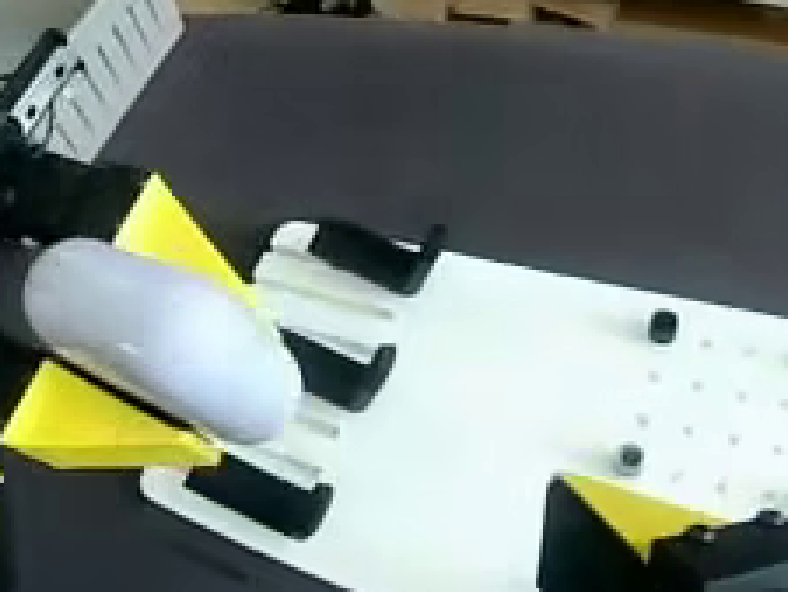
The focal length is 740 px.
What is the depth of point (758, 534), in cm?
7.1
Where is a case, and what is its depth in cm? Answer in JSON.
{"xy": [159, 338], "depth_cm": 12.6}
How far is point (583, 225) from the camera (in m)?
0.34
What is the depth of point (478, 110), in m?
0.40
